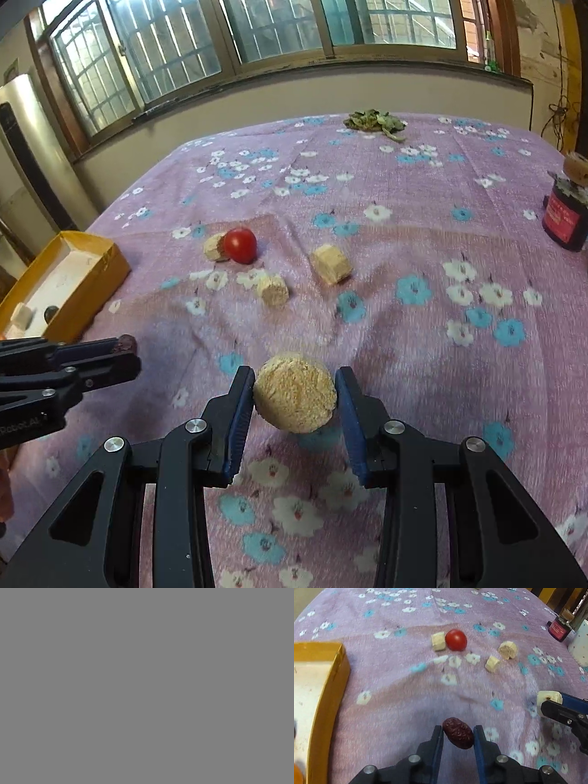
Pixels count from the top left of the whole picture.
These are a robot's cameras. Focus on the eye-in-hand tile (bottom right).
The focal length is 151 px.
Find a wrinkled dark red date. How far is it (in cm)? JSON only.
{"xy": [458, 735], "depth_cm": 11.0}
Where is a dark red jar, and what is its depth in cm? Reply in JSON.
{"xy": [560, 628], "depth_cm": 30.4}
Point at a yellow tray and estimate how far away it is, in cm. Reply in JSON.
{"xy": [337, 679], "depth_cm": 12.6}
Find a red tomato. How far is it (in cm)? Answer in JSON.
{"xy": [456, 639], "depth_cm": 19.4}
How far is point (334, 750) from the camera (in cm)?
10.8
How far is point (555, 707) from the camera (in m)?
0.132
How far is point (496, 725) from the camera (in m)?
0.162
